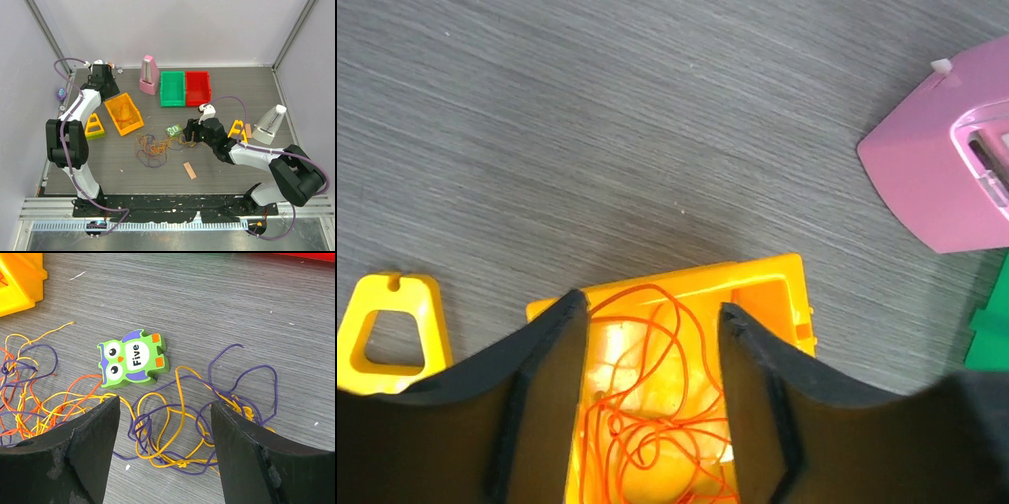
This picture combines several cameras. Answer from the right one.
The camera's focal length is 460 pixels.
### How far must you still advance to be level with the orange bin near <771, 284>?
about 37 mm

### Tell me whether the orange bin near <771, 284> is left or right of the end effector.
right

